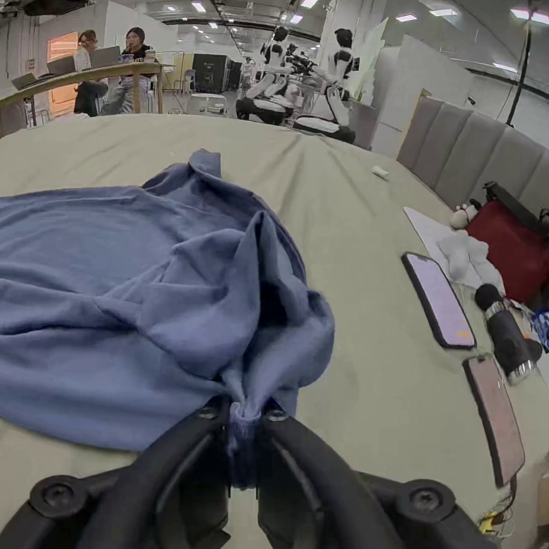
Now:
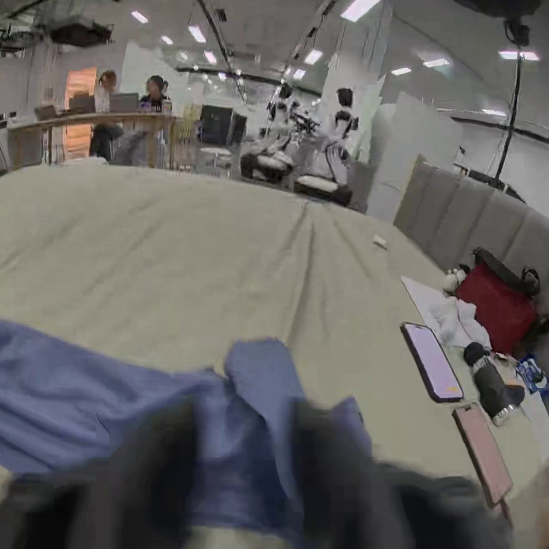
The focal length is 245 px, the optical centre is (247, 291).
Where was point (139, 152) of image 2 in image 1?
[125, 104]
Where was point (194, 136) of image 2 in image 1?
[187, 86]
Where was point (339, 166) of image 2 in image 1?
[340, 107]
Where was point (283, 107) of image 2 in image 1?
[278, 50]
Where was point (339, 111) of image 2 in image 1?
[338, 51]
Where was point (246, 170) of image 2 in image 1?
[242, 114]
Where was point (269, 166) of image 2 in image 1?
[266, 109]
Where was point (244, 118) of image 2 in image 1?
[238, 64]
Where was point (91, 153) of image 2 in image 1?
[76, 113]
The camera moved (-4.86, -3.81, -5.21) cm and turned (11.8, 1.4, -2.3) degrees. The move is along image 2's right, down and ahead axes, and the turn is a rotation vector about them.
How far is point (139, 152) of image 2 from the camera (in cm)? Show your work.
Match in image 1: (125, 104)
Lens distortion: too large to triangulate
Depth ≈ 220.5 cm
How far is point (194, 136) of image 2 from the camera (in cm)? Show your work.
Match in image 1: (187, 86)
Lens distortion: too large to triangulate
Depth ≈ 614.5 cm
